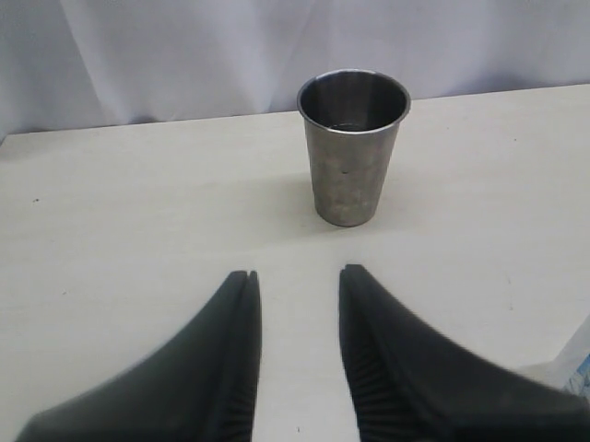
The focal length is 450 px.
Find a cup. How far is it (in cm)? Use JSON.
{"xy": [353, 147], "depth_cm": 34.4}
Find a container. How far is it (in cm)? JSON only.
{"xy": [576, 365], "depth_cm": 28.3}
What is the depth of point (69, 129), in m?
0.58
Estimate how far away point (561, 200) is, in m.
0.46
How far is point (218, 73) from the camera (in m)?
0.54
